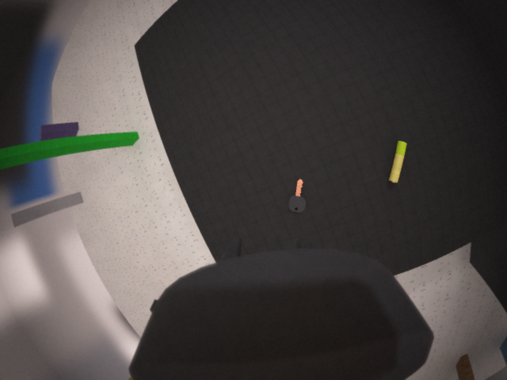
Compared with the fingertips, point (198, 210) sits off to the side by 9.3 centimeters to the left.
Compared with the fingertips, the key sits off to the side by 4.2 centimeters to the right.
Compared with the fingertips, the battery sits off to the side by 14.1 centimeters to the right.
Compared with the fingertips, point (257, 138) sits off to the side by 0.4 centimeters to the left.
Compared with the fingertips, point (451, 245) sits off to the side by 24.9 centimeters to the right.
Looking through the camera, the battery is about 16.5 centimeters away.
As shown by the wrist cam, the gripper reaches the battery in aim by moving up.
